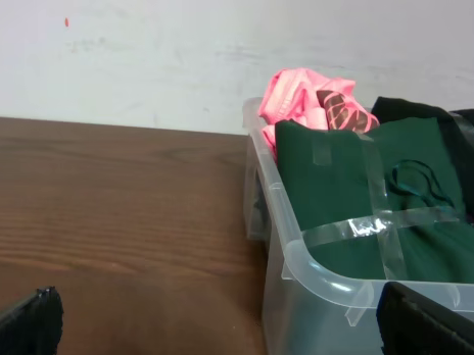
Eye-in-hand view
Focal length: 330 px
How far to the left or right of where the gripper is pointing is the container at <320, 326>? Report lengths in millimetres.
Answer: Right 60 millimetres
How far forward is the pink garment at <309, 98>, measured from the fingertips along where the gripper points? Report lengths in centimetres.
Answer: 25.6 centimetres
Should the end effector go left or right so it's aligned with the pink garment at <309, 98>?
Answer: Right
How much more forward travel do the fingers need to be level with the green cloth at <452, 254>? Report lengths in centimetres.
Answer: 8.5 centimetres
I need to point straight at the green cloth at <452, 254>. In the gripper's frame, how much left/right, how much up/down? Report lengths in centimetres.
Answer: Right 14.2 centimetres; down 5.0 centimetres
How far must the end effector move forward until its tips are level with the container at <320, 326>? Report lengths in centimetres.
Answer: 5.8 centimetres
